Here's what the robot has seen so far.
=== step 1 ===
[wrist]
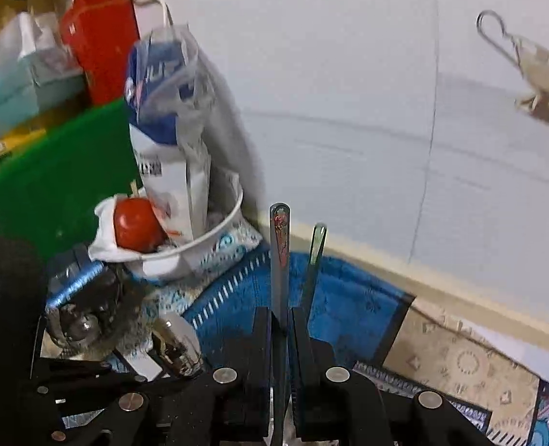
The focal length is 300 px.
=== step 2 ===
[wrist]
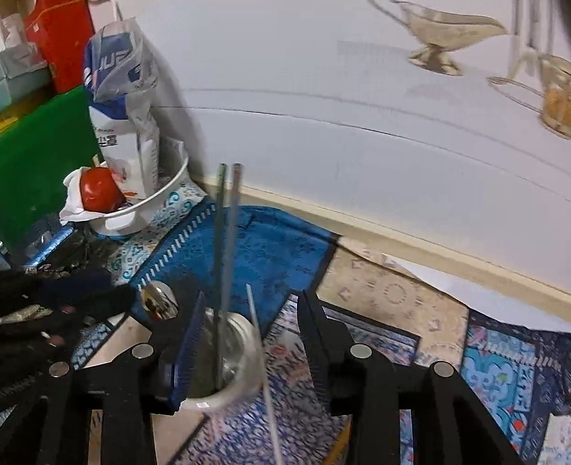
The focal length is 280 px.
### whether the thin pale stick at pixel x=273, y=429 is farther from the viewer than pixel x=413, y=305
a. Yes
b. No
b. No

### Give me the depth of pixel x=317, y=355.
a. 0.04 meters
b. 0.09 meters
b. 0.09 meters

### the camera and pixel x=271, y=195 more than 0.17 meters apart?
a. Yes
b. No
a. Yes

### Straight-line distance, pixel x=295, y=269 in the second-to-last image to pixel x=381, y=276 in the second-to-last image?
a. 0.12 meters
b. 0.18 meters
a. 0.12 meters

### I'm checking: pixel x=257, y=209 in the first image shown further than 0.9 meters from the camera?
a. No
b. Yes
a. No

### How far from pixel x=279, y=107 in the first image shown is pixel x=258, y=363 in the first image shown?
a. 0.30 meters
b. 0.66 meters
a. 0.30 meters

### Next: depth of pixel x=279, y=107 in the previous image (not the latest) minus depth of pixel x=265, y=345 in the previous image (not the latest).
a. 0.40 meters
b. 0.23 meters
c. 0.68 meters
b. 0.23 meters

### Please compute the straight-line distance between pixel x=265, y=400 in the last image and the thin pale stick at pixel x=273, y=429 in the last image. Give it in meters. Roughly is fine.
0.03 meters

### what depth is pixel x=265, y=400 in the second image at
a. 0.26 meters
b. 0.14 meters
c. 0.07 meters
a. 0.26 meters

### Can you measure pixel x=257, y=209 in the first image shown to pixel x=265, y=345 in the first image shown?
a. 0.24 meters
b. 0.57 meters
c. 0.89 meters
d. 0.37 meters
d. 0.37 meters

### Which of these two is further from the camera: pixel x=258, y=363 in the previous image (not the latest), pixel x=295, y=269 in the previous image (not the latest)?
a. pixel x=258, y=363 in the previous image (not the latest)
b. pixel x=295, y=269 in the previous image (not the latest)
b. pixel x=295, y=269 in the previous image (not the latest)

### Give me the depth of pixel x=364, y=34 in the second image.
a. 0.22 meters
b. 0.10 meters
a. 0.22 meters

